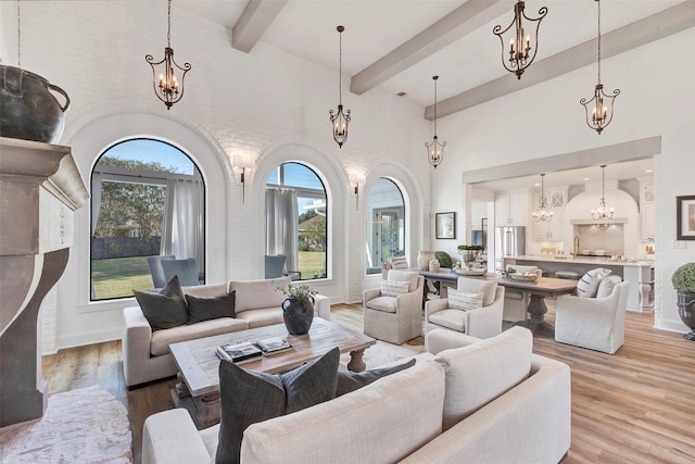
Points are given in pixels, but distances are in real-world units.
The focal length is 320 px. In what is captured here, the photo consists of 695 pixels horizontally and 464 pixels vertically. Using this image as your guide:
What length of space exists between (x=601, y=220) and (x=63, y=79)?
35.2ft

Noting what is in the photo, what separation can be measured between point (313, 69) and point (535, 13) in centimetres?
351

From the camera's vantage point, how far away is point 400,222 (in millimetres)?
7703

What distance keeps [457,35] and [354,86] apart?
2183 millimetres

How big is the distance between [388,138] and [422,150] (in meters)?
1.14

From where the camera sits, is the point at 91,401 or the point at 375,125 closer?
the point at 91,401

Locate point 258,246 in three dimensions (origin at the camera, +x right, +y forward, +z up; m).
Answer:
(-1.43, 5.16, -0.23)

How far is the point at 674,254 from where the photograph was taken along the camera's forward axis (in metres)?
4.52

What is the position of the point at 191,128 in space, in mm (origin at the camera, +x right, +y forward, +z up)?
(-2233, 4574, 1479)

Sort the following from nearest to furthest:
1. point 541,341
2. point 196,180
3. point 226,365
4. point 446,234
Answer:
point 226,365, point 541,341, point 196,180, point 446,234

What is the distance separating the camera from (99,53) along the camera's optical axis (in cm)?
392

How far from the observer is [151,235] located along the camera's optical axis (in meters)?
4.63

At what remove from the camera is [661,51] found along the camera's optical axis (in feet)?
15.1

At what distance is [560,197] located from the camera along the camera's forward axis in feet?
30.3

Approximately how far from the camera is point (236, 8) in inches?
175

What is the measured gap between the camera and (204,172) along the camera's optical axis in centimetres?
471

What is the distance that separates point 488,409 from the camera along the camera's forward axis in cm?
133

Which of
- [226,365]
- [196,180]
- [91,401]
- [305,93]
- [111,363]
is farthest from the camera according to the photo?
[305,93]

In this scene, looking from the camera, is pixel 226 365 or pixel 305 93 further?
pixel 305 93

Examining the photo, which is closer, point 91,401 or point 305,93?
point 91,401

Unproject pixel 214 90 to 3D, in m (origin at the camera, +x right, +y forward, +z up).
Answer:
(-1.98, 4.76, 2.10)

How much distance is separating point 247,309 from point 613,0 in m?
6.10

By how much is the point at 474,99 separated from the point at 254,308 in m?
6.05
